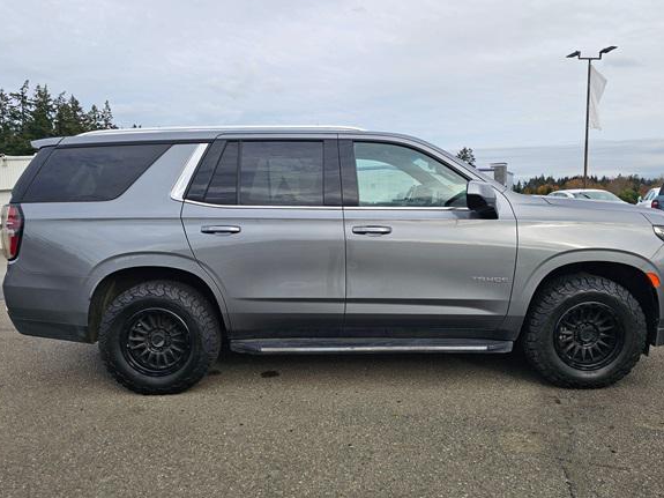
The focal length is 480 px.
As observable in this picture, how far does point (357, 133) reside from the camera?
3.56 metres

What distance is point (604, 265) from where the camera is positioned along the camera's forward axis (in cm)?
345

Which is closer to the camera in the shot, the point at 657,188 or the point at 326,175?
the point at 326,175

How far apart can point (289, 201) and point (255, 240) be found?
0.37 meters

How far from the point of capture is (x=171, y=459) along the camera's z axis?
2.61 metres

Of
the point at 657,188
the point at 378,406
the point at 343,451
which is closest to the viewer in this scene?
the point at 343,451

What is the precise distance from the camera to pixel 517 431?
2843mm

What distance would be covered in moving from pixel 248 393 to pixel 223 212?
131 centimetres

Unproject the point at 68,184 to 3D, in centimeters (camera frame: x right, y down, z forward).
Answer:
(-187, -46, 345)

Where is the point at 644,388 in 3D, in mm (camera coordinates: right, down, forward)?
(2270, 1013, 3454)

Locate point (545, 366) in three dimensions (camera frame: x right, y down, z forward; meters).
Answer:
(1.53, 0.84, 3.41)

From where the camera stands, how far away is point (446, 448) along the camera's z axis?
8.74 feet

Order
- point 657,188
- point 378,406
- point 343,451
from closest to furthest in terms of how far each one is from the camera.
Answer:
point 343,451, point 378,406, point 657,188

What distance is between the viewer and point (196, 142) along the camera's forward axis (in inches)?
138

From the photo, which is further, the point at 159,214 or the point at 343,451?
the point at 159,214

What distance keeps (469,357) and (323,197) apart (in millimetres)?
1966

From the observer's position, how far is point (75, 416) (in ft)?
10.4

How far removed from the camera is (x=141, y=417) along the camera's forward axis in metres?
3.11

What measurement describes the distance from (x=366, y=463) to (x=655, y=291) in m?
2.38

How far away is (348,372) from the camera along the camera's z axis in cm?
382

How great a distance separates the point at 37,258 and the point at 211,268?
47.8 inches

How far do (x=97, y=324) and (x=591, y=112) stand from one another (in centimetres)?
2248

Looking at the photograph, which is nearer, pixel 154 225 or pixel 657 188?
pixel 154 225
